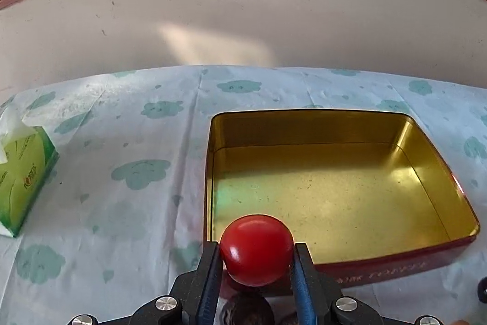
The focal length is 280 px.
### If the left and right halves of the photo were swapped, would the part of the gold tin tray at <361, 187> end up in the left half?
Yes

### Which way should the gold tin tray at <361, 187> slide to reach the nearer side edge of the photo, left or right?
Right

